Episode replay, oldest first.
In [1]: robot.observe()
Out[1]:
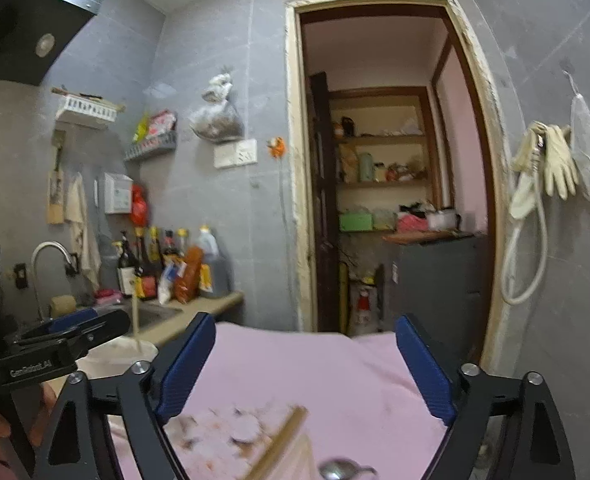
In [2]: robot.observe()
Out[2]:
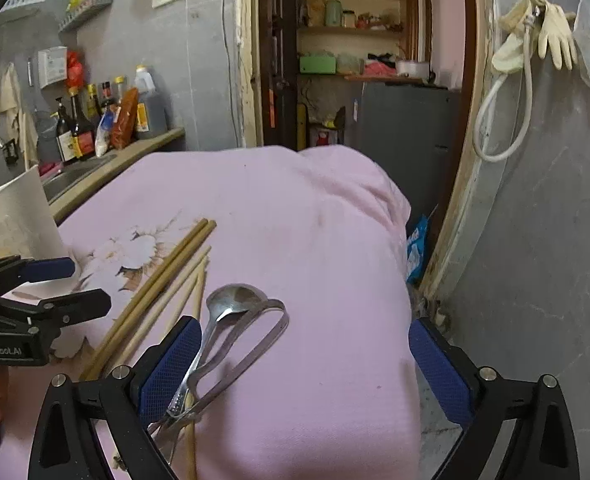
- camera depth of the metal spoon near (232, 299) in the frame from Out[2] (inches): 6.9
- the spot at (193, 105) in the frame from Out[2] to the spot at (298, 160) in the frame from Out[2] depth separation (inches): 12.5
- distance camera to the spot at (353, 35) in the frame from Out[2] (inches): 55.7
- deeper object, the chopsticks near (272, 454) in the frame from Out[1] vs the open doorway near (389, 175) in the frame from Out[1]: open doorway
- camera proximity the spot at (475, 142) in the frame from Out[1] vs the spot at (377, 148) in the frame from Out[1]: spot at (475, 142) in the frame from Out[1]
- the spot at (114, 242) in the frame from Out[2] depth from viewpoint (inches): 9.7
